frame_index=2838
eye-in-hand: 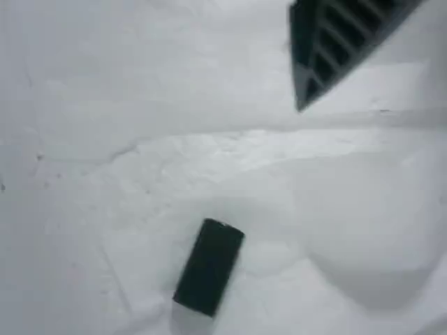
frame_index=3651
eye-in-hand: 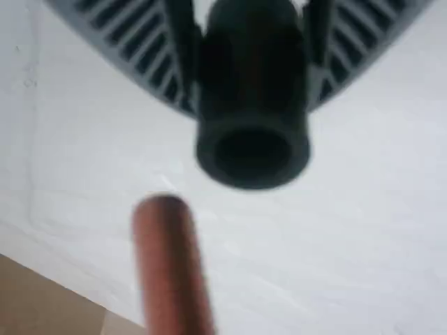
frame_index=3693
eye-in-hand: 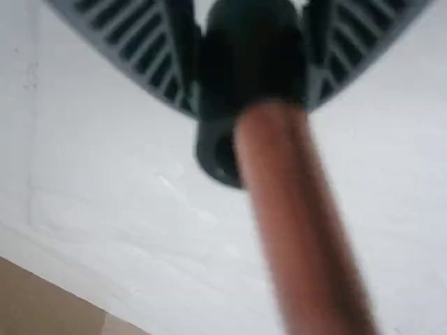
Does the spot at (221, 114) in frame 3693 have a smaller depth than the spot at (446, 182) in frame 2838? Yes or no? Yes
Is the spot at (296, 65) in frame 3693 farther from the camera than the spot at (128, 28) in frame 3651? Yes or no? Yes
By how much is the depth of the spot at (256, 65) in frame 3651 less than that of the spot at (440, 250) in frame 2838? 5.5 inches
